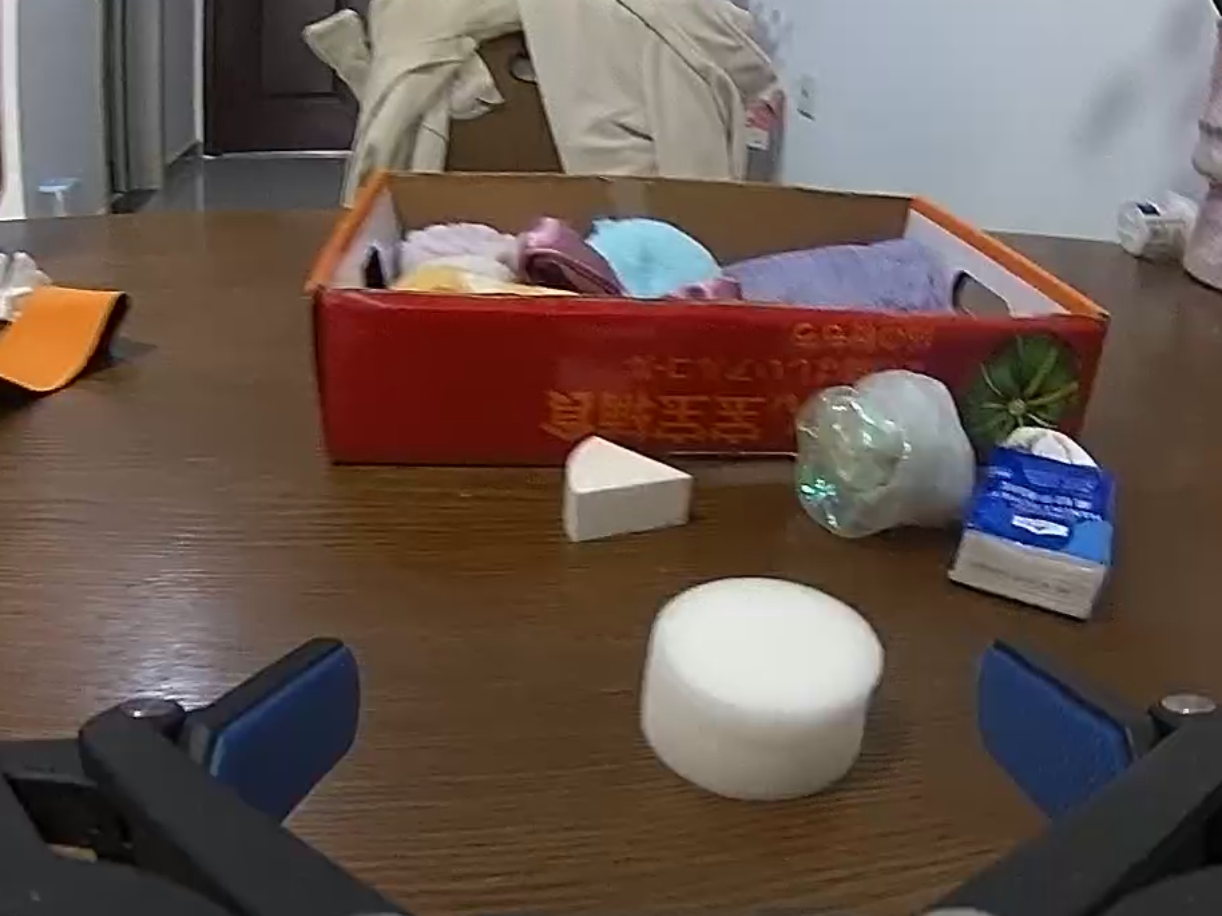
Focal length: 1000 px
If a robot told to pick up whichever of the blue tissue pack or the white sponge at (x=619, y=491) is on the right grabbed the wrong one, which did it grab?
The white sponge.

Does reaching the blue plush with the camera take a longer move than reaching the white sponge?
Yes.

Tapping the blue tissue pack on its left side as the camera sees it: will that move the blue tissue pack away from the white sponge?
Yes.

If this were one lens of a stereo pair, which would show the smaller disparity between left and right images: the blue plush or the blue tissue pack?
The blue plush.

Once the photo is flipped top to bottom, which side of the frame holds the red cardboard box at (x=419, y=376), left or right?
Left.

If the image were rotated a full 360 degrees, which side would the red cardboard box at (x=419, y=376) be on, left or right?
Left.

